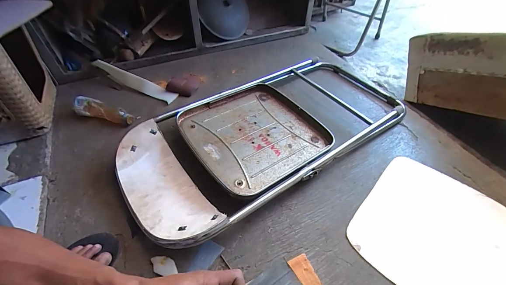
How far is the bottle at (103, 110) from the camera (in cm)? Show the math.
Edge pixels: (73, 104), (134, 117)
Actual size ~ 21.2 cm
Size in pixels = sqrt((134 - 73)**2 + (117 - 104)**2) = 62 px
Focal length ~ 240 px
Depth = focal length * actual size / size in pixels = 240 * 21.2 / 62 = 82.1 cm
